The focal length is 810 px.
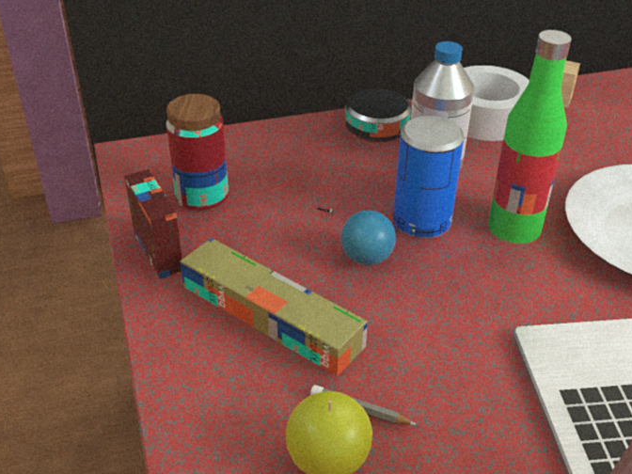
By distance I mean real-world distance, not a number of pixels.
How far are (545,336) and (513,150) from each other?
193mm

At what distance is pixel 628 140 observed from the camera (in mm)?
1051

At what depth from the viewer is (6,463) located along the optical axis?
1.608 metres

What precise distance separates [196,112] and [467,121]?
322mm

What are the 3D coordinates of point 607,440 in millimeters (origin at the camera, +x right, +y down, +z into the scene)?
(243, 170, 670)

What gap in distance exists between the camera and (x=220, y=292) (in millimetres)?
787

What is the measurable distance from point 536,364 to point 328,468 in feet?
0.762

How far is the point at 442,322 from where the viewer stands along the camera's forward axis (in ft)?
2.596

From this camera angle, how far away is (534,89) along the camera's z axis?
30.96 inches

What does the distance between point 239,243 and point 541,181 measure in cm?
32.7

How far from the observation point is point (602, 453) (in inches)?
25.92

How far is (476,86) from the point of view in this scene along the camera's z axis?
1.100 metres

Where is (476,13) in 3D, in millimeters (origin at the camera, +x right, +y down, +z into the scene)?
(286, -399, 1435)

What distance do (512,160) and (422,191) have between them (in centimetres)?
9.7

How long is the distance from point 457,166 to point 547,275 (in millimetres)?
149

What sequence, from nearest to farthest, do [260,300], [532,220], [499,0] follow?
[260,300] → [532,220] → [499,0]

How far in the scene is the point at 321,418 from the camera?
2.043 ft

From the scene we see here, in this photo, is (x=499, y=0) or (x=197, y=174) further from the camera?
(x=499, y=0)

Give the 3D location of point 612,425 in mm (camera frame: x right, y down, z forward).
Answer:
(252, 160, 680)

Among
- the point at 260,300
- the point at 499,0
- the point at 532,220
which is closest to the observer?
the point at 260,300

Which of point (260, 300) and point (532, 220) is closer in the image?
point (260, 300)

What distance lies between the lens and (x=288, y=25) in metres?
1.346
